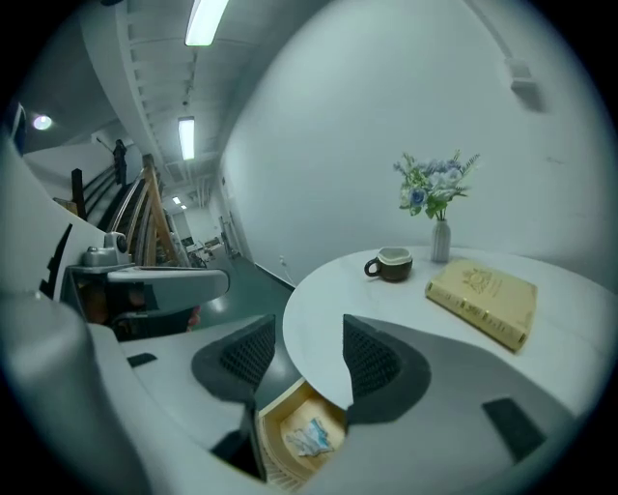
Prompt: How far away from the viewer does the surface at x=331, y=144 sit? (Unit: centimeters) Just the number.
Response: 66.7

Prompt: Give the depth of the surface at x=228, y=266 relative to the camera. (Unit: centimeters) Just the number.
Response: 292.0

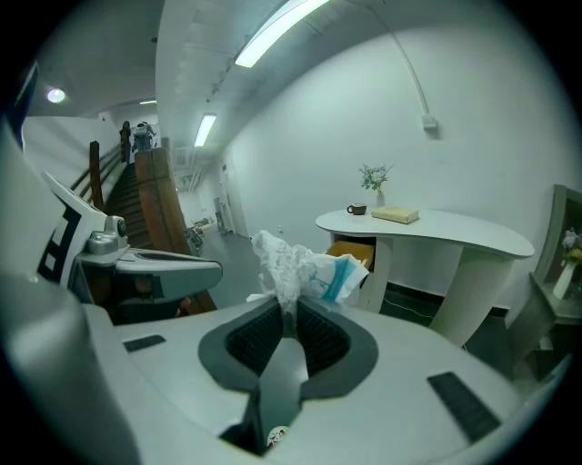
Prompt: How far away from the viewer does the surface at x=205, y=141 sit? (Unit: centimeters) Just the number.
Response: 208.7

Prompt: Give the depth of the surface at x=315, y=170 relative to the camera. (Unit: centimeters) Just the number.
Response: 129.9

